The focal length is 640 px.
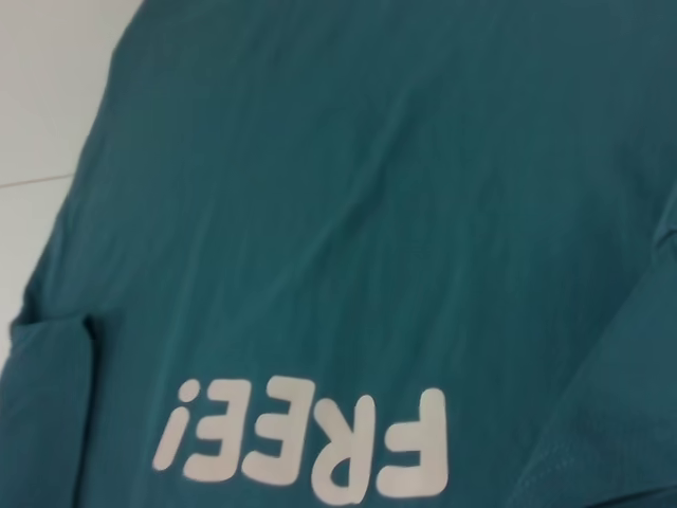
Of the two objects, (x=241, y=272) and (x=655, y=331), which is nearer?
(x=655, y=331)

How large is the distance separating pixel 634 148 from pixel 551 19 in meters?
0.104

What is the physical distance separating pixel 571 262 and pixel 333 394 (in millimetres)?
133

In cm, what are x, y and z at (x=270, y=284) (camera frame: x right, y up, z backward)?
(-4.4, -1.7, -38.1)

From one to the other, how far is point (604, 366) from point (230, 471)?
195mm

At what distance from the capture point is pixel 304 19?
0.476 meters

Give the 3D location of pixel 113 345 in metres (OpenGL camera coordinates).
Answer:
(-0.151, -0.059, -0.422)

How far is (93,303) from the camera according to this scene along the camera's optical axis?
450mm

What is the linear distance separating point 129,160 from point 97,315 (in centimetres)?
13.0

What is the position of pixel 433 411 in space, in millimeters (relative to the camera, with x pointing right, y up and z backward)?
(41, -72, -299)

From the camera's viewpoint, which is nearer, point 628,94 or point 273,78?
point 628,94

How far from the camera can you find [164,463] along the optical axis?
36.1 centimetres

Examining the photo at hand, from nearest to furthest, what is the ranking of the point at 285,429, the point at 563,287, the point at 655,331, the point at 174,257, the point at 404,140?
the point at 655,331 → the point at 563,287 → the point at 285,429 → the point at 404,140 → the point at 174,257

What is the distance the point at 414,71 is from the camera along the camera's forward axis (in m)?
0.400

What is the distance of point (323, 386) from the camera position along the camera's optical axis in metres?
0.333

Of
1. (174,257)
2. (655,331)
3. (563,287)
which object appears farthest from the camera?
(174,257)

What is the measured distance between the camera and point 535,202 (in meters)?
0.318

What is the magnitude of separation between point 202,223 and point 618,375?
280mm

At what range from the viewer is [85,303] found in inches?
17.86

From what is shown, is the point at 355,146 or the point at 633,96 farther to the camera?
the point at 355,146

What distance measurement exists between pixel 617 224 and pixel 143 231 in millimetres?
314

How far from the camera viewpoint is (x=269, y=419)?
34.0 cm

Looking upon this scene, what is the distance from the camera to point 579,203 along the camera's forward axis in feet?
1.006
